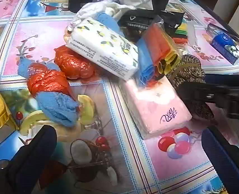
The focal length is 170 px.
Operator: How far do you reckon the table seen at <59, 31> is from the lemon-print tissue pack seen at <107, 49> (mm)? Return JSON.
Robot: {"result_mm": 138}
Operator: Report the point-to-point distance between the pink tissue pack seen at <157, 108> and the spot at pixel <221, 120>. Give it in mm. Return JSON.
Robot: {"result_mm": 113}
Operator: What's the z-distance of the pink tissue pack seen at <157, 108> from the camera (mm)? Return JSON.
Robot: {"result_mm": 169}
